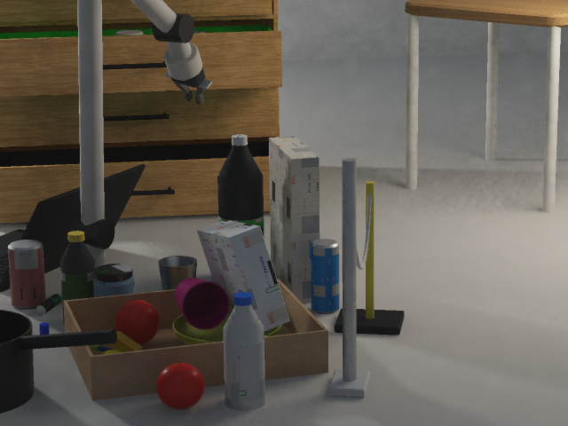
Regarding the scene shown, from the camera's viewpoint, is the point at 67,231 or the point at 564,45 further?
the point at 564,45

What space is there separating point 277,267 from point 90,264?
42.3 centimetres

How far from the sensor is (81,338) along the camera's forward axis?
2.367 meters

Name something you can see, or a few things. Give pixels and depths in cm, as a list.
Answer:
- box [293,212]: 287.0 cm
- bottle [244,356]: 238.9 cm

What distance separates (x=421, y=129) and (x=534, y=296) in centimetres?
155.4

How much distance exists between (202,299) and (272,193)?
0.371 metres

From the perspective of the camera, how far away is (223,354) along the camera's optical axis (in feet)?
8.216

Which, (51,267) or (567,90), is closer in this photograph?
(51,267)

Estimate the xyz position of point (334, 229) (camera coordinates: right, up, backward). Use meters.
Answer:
(0.112, -0.037, -3.419)

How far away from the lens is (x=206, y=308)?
271.7 centimetres

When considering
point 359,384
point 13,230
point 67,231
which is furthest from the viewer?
point 13,230

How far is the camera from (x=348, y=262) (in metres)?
2.433

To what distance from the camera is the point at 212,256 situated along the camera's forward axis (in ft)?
8.754

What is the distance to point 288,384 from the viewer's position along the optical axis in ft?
8.257

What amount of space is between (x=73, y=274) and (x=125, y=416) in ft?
1.484

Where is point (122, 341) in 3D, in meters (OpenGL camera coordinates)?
(-0.273, -0.218, -2.587)

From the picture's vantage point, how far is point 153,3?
2.975 metres

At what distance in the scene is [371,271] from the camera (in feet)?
9.054
